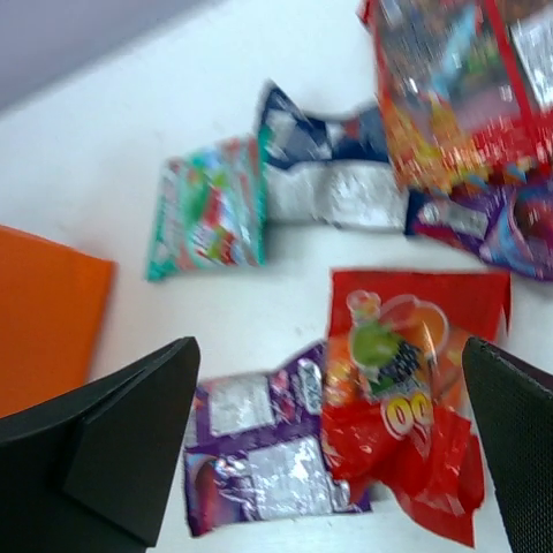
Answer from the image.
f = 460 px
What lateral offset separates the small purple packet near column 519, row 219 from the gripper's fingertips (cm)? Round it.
14 cm right
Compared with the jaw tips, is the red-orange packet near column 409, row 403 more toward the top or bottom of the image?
Bottom
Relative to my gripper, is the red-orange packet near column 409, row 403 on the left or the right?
Right
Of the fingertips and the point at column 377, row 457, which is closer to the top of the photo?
The fingertips
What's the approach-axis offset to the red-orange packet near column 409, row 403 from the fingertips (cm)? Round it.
5 cm
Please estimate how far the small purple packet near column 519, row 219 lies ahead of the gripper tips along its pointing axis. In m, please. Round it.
0.17 m
